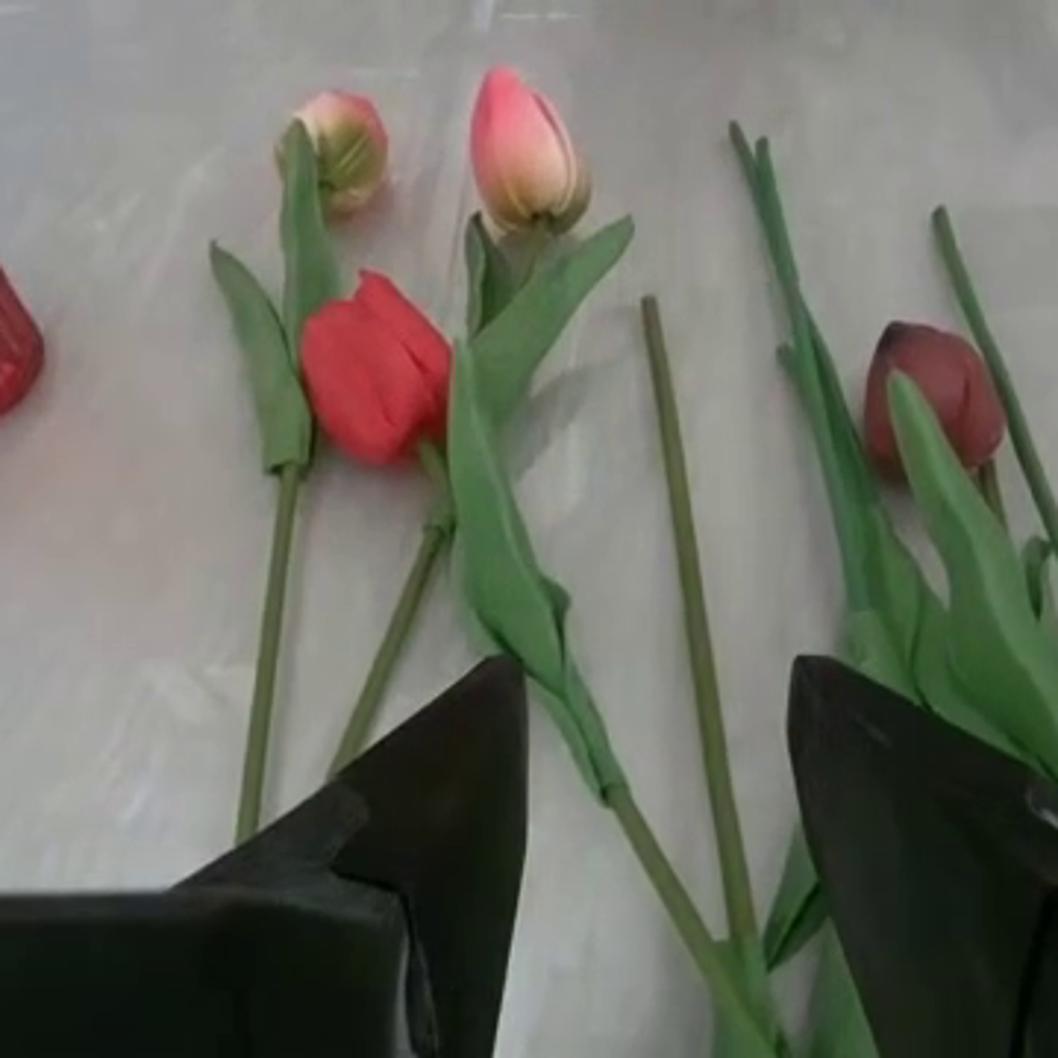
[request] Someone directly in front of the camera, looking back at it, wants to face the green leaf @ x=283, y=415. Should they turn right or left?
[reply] right
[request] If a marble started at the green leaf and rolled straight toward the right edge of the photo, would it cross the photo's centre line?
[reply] yes
